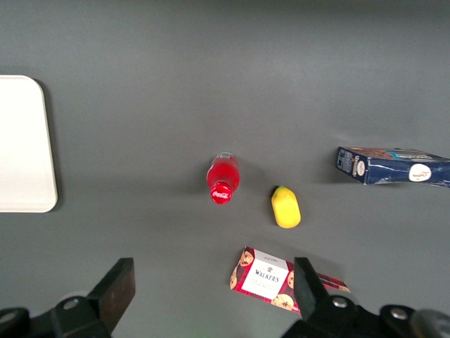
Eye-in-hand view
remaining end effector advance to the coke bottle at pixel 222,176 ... 24 cm
